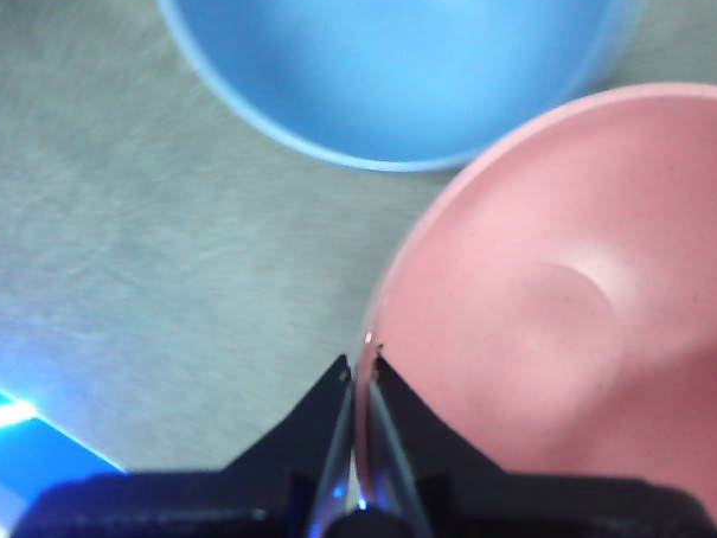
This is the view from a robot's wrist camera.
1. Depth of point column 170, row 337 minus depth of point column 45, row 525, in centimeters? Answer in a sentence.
The camera's distance to point column 170, row 337 is greater than its distance to point column 45, row 525 by 17.3 cm.
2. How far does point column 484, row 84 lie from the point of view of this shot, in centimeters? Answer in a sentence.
The z-distance from the camera to point column 484, row 84 is 21.2 cm.
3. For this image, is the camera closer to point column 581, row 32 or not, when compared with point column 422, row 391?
No
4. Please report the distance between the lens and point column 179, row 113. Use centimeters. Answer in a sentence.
Point column 179, row 113 appears at a camera distance of 22.9 cm.
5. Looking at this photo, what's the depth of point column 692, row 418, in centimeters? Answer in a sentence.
Along the camera's viewing axis, point column 692, row 418 is 15.4 cm out.
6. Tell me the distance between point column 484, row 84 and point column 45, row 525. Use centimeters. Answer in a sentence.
The distance from point column 484, row 84 to point column 45, row 525 is 20.4 cm.
